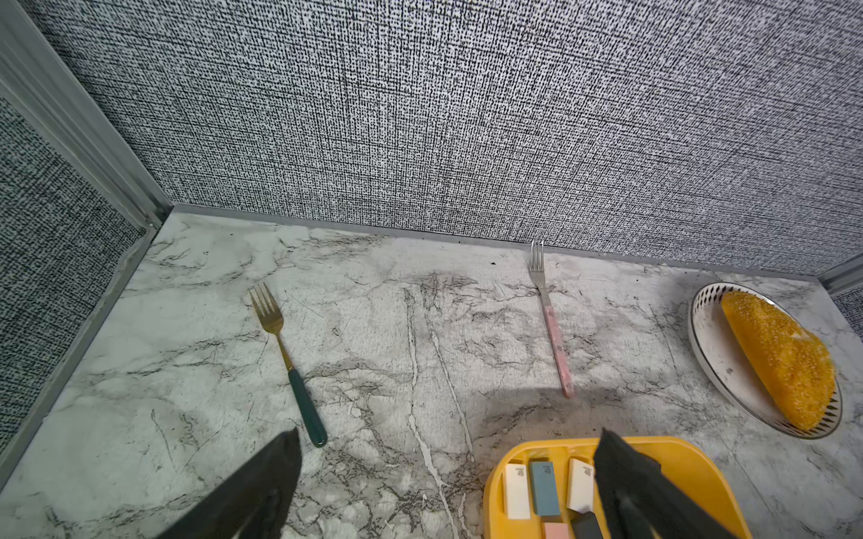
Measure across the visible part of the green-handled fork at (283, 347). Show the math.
True span ≈ 19.5 cm
Edge pixels: (257, 286), (325, 443)
Span in the image = √((325 − 257)² + (443 − 286)²) = 171 px
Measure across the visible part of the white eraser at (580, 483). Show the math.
True span ≈ 1.4 cm
Edge pixels: (579, 512), (582, 461)
Span in the image = √((582 − 579)² + (512 − 461)²) = 51 px
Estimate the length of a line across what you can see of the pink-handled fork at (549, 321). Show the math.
True span ≈ 21.6 cm
Edge pixels: (532, 241), (565, 396)
Span in the image = √((565 − 532)² + (396 − 241)²) = 158 px
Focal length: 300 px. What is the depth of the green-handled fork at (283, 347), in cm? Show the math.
Distance from the camera = focal length × true span ÷ span in the image = 300 × 19.5 ÷ 171 = 34.2 cm
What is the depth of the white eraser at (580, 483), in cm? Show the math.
Distance from the camera = focal length × true span ÷ span in the image = 300 × 1.4 ÷ 51 = 8.2 cm
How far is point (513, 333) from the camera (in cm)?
40.0
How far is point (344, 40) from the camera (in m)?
0.298
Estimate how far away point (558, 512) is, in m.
0.295
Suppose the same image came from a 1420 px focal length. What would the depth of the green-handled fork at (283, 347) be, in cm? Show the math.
Distance from the camera = focal length × true span ÷ span in the image = 1420 × 19.5 ÷ 171 = 161.9 cm
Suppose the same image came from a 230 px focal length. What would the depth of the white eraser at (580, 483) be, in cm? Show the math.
Distance from the camera = focal length × true span ÷ span in the image = 230 × 1.4 ÷ 51 = 6.3 cm
